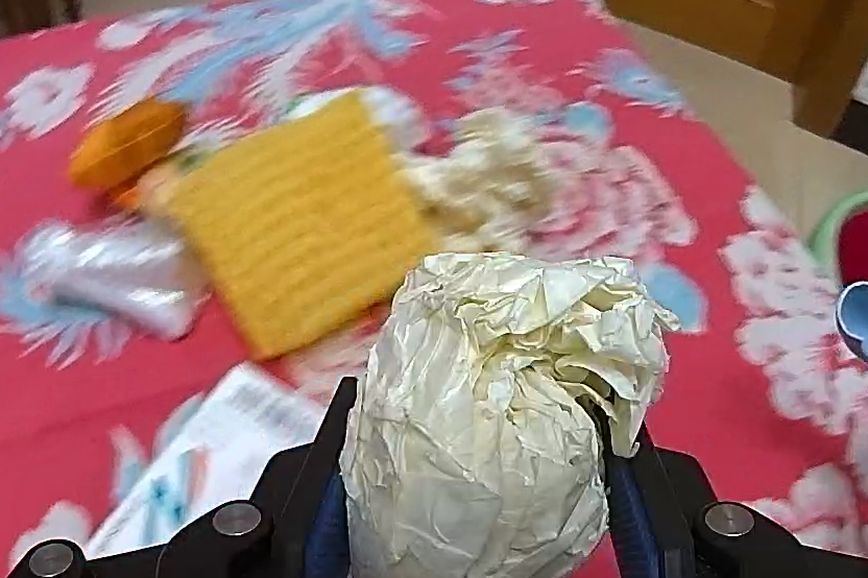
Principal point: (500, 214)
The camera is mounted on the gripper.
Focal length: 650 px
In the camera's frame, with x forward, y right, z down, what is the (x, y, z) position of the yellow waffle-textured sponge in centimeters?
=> (22.6, -6.7, -0.2)
